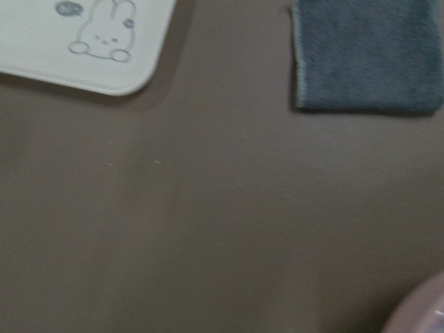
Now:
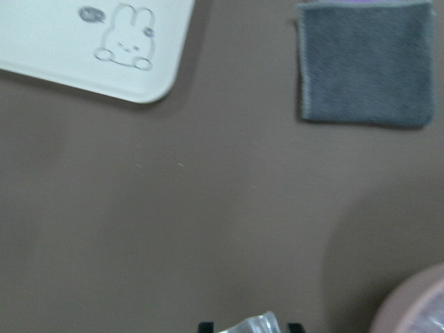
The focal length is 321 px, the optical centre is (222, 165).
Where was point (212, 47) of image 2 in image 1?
[196, 36]
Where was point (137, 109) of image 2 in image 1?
[111, 103]
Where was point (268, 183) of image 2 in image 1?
[260, 182]
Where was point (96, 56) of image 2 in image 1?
[70, 49]
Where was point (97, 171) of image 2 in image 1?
[64, 172]
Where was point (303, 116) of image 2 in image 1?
[298, 104]
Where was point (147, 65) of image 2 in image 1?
[125, 57]
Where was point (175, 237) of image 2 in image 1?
[152, 248]
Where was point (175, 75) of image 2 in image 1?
[155, 67]
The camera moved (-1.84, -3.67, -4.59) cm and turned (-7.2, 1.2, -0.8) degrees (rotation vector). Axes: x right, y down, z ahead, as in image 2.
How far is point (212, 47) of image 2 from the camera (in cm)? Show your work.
In image 1: (196, 36)
Lens distortion: small
Without the rotation = (196, 36) rotated by (7.2, -1.2, 0.8) degrees = (190, -14)
Disparity in y = -14 − 47 = -61 px
Pixels from centre = -14 − 165 = -179 px
Depth = (focal length × move down − pixels from centre × move ahead) / disparity = (321 × (-3.67) − (-179) × (-4.59)) / (-61) = (-1178.07 − 821.61) / (-61) = -1999.68 / (-61) = 32.8 cm
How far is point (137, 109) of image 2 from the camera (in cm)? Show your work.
In image 1: (111, 103)
Lens distortion: small
Without the rotation = (111, 103) rotated by (7.2, -1.2, 0.8) degrees = (101, 58)
Disparity in y = 58 − 109 = -51 px
Pixels from centre = 58 − 165 = -107 px
Depth = (focal length × move down − pixels from centre × move ahead) / disparity = (321 × (-3.67) − (-107) × (-4.59)) / (-51) = (-1178.07 − 491.13) / (-51) = -1669.2 / (-51) = 32.7 cm
